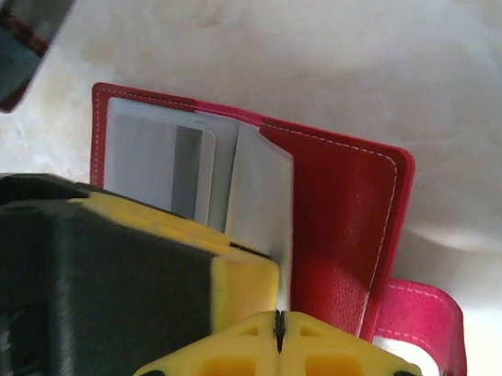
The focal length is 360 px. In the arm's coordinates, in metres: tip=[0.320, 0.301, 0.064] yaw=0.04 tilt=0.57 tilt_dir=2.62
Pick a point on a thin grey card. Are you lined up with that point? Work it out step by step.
Thin grey card: at (187, 168)
Spot straight below the gripper: (334, 279)
Error right in the image ≈ -0.073 m
Error up in the image ≈ 0.036 m
Image right, in the arm's axes = (cos(yaw), sin(yaw)) = (cos(0.04), sin(0.04)) = (0.999, 0.040)
Image up, in the arm's axes = (-sin(yaw), cos(yaw)) = (-0.040, 0.999)
Move = error right * image right + error up * image up = -0.073 * (0.999, 0.040) + 0.036 * (-0.040, 0.999) = (-0.074, 0.033) m
New position = tip + move = (0.320, 0.301) + (-0.074, 0.033) = (0.246, 0.334) m
Distance to move = sqrt((-0.074)^2 + 0.033^2) = 0.081 m
Lined up (within 0.02 m)? 0.081 >= 0.02, so no
